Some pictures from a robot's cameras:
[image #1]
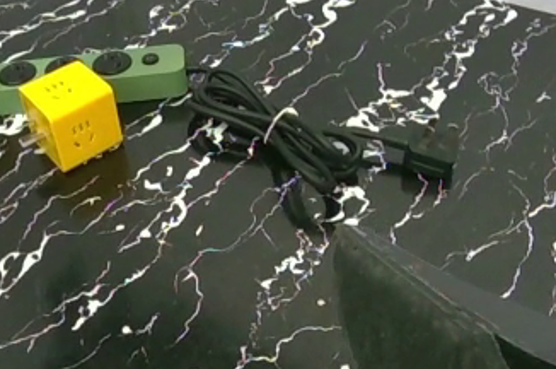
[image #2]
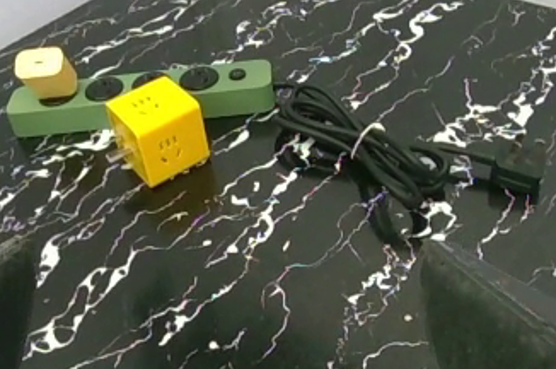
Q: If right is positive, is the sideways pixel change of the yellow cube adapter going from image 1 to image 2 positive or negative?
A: positive
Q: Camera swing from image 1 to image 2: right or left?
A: left
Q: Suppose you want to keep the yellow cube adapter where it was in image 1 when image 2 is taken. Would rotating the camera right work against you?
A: no
